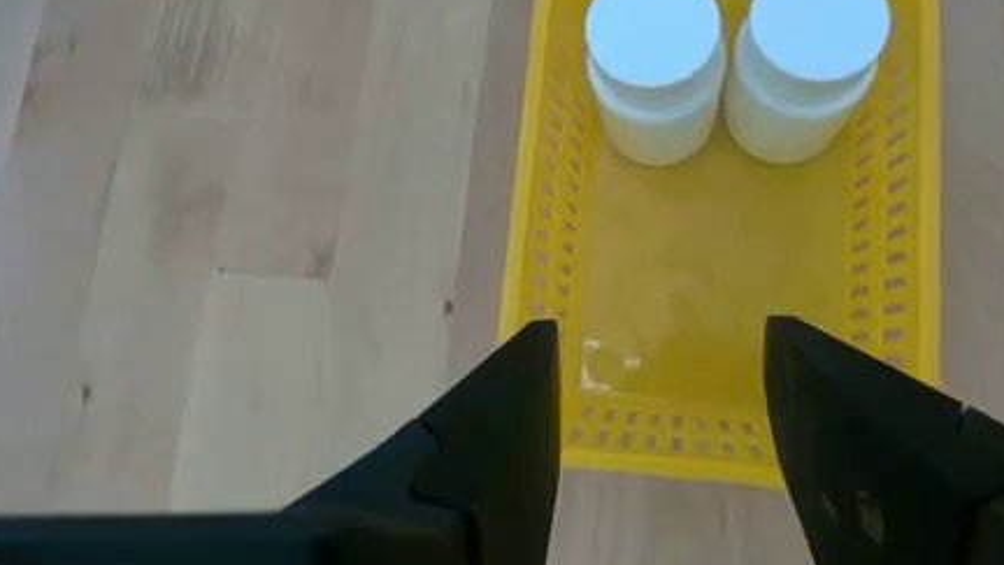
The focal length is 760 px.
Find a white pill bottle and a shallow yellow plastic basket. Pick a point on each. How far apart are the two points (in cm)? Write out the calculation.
White pill bottle: pixel (816, 29), depth ≈ 19.3 cm
Shallow yellow plastic basket: pixel (661, 256), depth ≈ 25.9 cm
Difference across the image ≈ 7.1 cm
Depth difference = 25.9 − 19.3 = 6.6 cm
Straight-line distance = √(difference across the image² + depth difference²) = √(7.1² + 6.6²) = 9.7 cm
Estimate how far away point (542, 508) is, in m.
0.09
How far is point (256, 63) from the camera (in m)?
0.29
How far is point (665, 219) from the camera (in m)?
0.26
